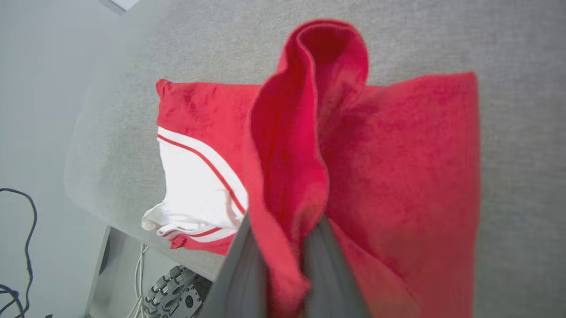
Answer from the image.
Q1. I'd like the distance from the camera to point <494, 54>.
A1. 12.6 centimetres.

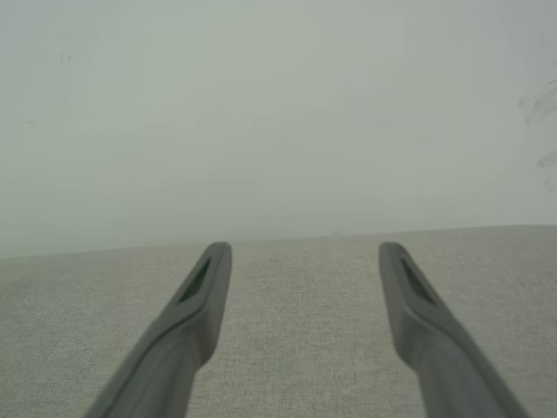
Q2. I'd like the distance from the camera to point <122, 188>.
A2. 69.1 centimetres.

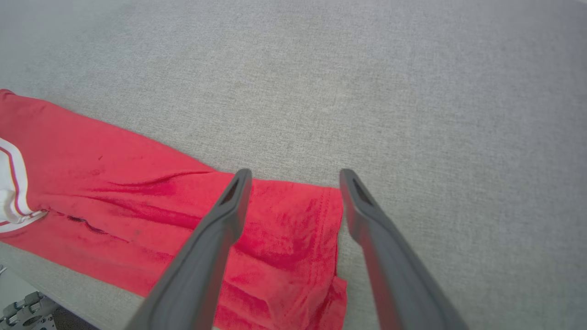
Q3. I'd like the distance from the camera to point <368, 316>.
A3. 15.6 centimetres.

